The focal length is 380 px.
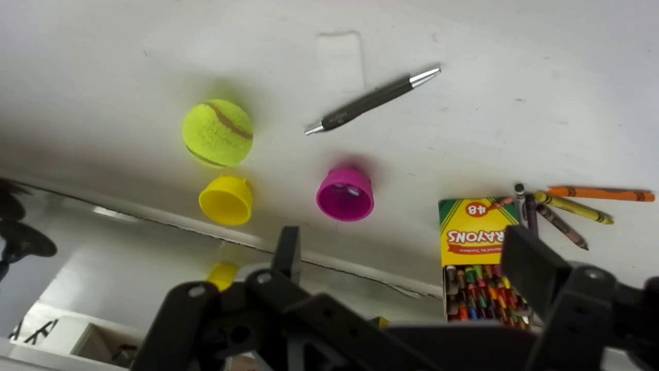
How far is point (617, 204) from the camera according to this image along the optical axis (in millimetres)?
369

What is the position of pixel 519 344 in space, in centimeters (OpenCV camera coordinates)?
(4.4, 3.7, 8.9)

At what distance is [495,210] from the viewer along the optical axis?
376 millimetres

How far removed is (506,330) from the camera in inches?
3.73

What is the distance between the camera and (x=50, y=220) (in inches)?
21.93

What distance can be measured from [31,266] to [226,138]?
0.581 metres

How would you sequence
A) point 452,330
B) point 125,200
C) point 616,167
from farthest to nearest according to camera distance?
point 125,200, point 616,167, point 452,330

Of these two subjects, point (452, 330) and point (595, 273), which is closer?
point (452, 330)

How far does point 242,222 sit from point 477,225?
0.822 ft

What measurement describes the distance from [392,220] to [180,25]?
28.8 centimetres

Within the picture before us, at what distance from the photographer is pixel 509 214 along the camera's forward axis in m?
0.368

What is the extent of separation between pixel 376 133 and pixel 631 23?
199 mm

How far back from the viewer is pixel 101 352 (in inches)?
32.64

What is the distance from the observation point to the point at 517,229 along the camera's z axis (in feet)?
0.489

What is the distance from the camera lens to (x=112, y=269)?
0.632 meters

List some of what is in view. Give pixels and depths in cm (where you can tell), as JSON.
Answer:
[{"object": "box", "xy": [462, 224], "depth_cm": 37.3}, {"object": "yellow crayon", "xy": [507, 282]}]

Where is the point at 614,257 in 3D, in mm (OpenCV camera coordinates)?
(314, 77, 420)

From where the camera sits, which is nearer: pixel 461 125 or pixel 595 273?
pixel 595 273
